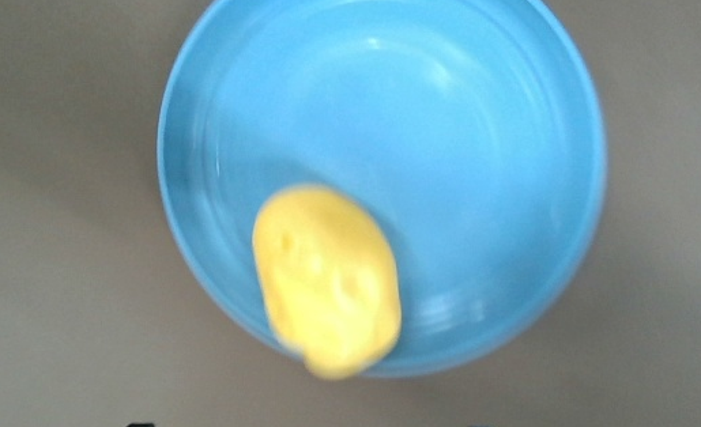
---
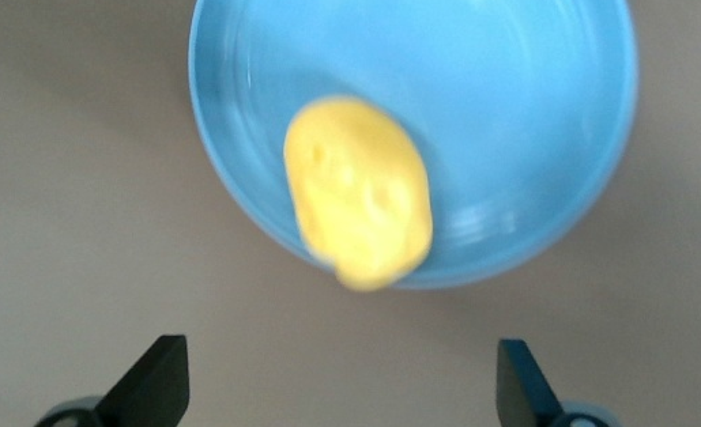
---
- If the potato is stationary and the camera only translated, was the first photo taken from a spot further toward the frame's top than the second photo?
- Yes
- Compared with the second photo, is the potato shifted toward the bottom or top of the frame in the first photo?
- Bottom
